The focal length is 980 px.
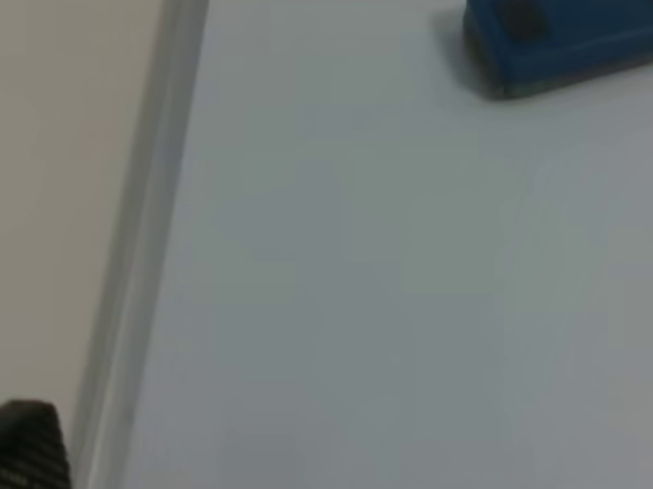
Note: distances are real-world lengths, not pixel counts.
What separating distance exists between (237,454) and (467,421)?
0.090 m

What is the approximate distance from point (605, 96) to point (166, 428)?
251mm

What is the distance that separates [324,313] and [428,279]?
0.153 ft

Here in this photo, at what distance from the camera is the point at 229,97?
468 millimetres

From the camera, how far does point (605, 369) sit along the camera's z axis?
38.8 centimetres

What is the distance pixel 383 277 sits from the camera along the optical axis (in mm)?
417

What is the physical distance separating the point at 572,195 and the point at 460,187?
0.167 feet

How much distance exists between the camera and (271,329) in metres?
0.408

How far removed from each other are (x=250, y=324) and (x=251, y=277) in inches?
0.87

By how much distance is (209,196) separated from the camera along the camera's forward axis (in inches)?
17.36

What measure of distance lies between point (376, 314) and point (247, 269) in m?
0.059

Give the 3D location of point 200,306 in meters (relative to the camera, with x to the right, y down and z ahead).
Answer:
(-0.052, 0.026, 0.415)

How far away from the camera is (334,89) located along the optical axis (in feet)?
1.553

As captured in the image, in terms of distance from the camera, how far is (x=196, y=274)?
0.422 metres

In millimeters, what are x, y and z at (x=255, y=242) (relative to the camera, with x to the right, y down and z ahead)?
(-31, -1, 429)

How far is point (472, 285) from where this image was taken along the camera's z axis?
1.354 feet

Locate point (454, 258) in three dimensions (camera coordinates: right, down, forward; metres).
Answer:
(0.055, 0.006, 0.420)

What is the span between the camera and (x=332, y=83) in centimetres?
47.5
